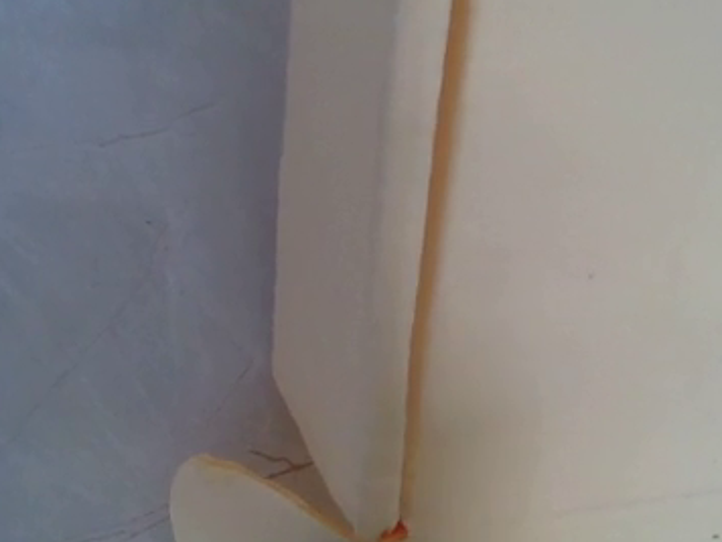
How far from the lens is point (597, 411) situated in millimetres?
95

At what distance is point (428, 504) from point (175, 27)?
7.4cm

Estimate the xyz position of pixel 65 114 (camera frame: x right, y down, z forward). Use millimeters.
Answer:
(-40, -21, 109)

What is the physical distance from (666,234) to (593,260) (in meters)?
0.011

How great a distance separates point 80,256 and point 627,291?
7.2 cm

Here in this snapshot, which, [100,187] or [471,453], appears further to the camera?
[100,187]

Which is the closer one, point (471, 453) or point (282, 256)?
point (471, 453)

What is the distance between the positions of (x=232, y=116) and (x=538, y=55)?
5.0 centimetres

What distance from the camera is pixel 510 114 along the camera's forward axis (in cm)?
8.2

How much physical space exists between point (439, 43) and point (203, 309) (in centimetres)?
5.5

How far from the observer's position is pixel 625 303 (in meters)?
0.093

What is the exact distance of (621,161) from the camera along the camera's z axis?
0.089 metres

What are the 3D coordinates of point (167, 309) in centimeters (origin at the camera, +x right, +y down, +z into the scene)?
(-2.8, 0.6, 11.3)

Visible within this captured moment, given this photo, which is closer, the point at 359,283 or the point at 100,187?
the point at 359,283

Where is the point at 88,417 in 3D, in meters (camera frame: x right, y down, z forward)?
(-0.038, 0.020, 0.109)

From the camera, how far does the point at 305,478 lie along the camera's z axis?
0.393 feet

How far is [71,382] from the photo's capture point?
0.108 meters

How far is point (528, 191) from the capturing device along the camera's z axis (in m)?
0.085

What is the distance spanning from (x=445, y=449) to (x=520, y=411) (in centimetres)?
1.0

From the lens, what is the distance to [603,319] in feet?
0.304

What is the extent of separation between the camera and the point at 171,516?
0.113 m
